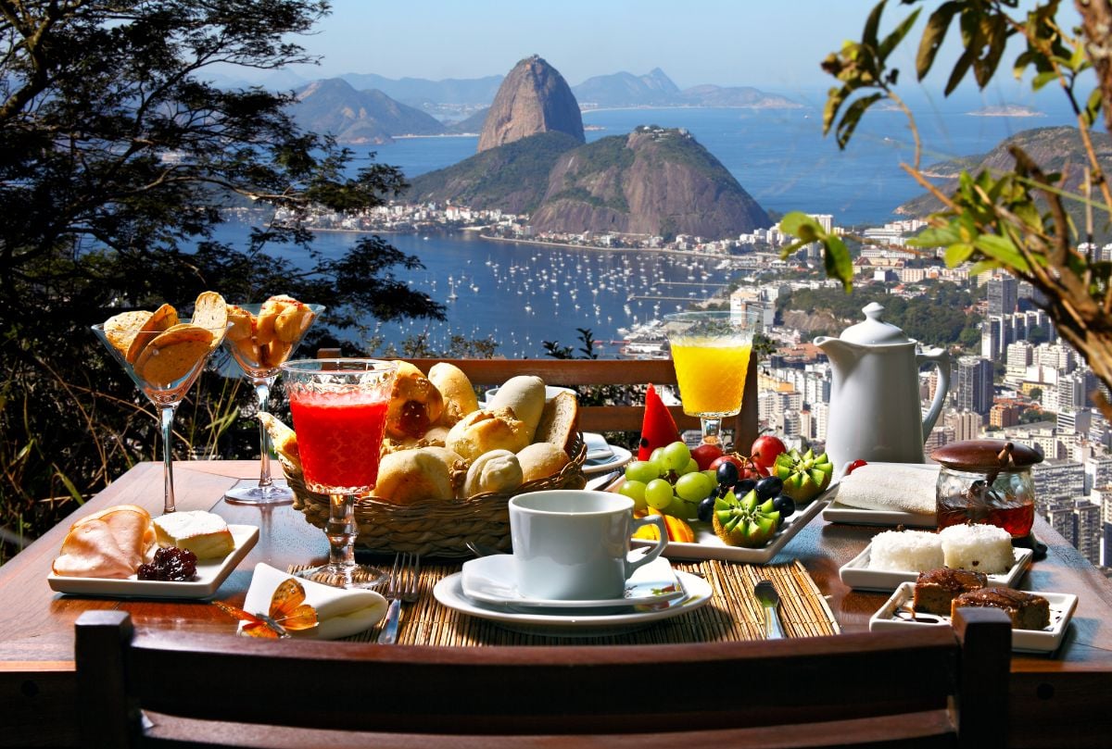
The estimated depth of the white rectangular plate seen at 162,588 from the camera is 1.40 m.
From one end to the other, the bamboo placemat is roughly 0.40 m.
